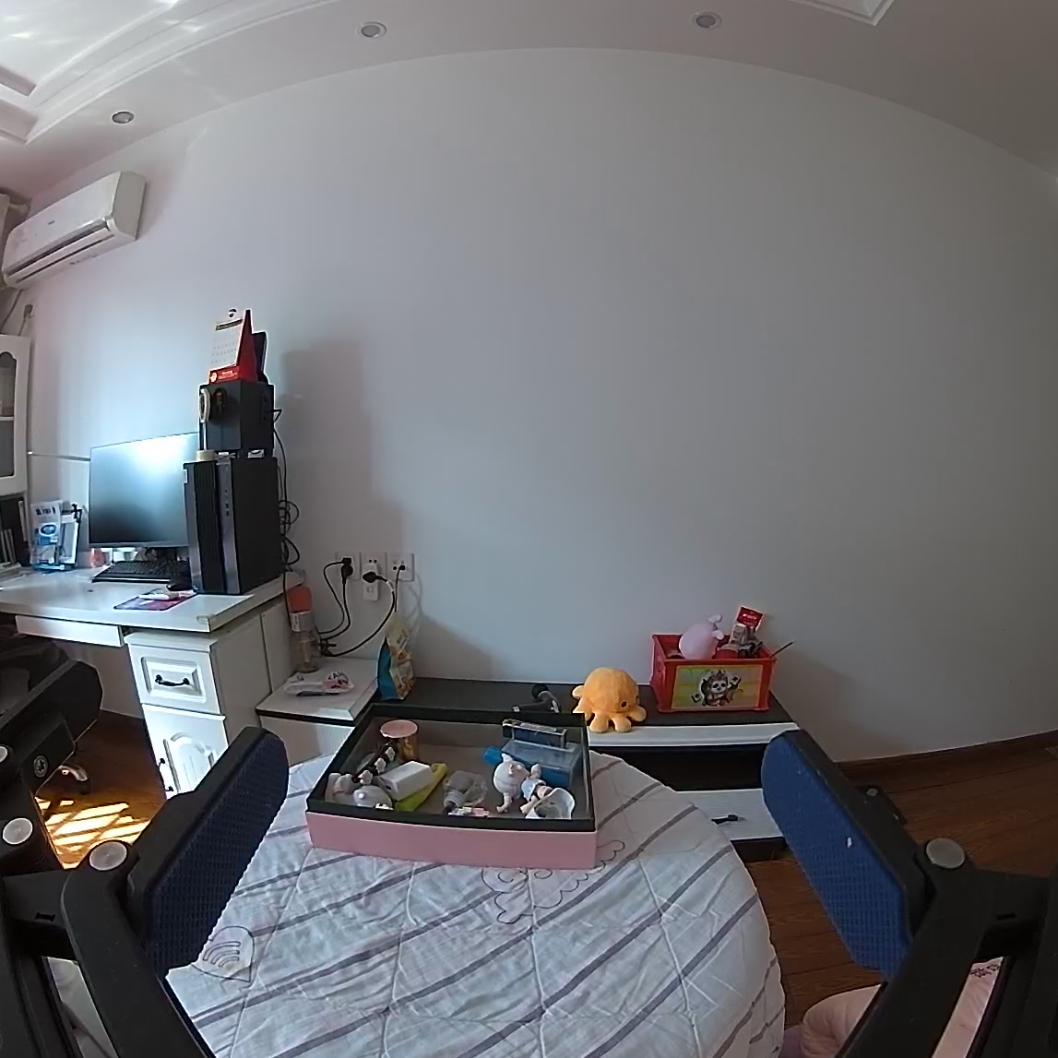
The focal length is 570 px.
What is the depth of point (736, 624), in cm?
168.8
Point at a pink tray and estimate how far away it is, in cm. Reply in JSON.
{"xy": [440, 842], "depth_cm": 49.9}
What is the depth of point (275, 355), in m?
1.648
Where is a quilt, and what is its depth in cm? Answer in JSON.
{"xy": [495, 985], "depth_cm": 35.1}
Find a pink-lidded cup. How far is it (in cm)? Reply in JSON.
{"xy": [400, 738], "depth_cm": 65.3}
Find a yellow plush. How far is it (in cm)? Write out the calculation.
Location: (611, 695)
Edge pixels: (587, 676), (632, 729)
Span in the image = √((632 − 587)² + (729 − 676)²) = 70 px
Actual span ≈ 18.9 cm
Distance = focal length × actual span ÷ span in the image = 570 × 18.9 ÷ 70 = 153.9 cm
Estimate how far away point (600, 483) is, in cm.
166.0
